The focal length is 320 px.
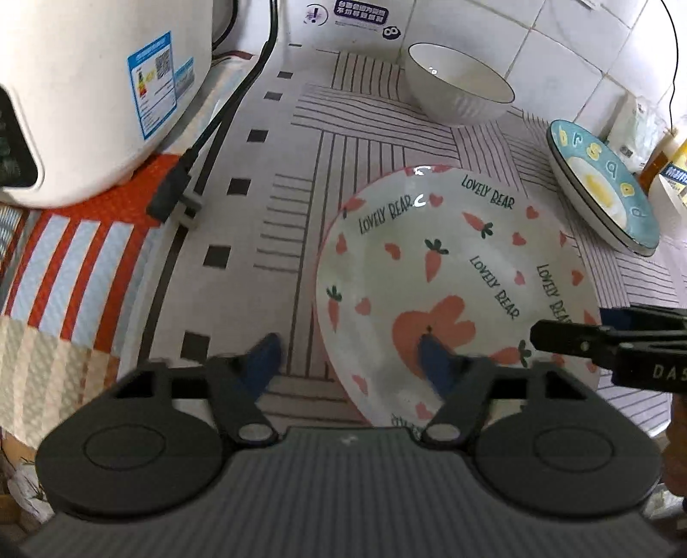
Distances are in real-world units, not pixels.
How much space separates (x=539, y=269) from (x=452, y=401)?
185 millimetres

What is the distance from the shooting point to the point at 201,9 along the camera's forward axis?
17.0 cm

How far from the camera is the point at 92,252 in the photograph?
16.9 cm

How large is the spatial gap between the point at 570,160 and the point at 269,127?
345 millimetres

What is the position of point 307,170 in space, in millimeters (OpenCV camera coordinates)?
(-29, -71, 227)

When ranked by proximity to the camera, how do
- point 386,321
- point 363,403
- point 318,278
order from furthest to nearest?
point 386,321, point 318,278, point 363,403

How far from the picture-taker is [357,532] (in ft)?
0.118

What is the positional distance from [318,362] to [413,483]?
0.122 meters

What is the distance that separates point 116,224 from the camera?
18.2cm

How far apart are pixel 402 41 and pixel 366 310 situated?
13.09 inches

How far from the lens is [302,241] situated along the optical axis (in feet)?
0.651

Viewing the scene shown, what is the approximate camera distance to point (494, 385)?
80 mm

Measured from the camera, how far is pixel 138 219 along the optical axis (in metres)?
0.187

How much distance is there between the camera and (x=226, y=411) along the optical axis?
0.219 ft

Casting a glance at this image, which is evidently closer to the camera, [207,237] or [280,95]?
[207,237]

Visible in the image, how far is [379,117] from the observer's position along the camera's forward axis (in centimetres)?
28.0

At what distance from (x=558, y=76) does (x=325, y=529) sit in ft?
1.680

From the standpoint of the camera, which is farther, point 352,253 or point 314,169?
point 314,169

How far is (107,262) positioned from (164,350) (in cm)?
7.7

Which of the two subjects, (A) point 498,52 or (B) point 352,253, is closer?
(B) point 352,253

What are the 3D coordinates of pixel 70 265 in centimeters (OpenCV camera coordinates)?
(-19.0, -0.1, 16.0)

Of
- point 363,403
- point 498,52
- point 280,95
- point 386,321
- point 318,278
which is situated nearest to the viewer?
point 363,403

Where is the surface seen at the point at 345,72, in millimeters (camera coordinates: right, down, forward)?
(-1, -215, 311)
